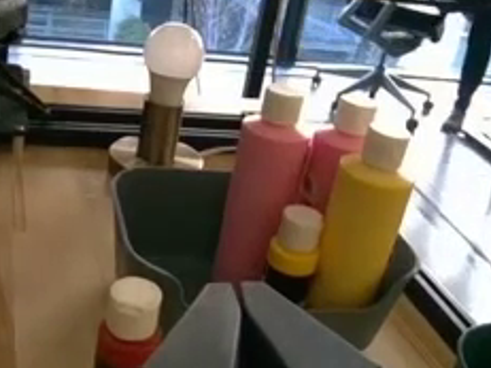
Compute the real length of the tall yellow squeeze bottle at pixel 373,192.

About 5.0 inches

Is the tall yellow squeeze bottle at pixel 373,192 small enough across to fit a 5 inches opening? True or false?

True

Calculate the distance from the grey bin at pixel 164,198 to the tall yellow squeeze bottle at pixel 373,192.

About 6.8 inches

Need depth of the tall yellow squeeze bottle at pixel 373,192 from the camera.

About 17.0 inches

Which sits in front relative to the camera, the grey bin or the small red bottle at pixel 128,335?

The small red bottle

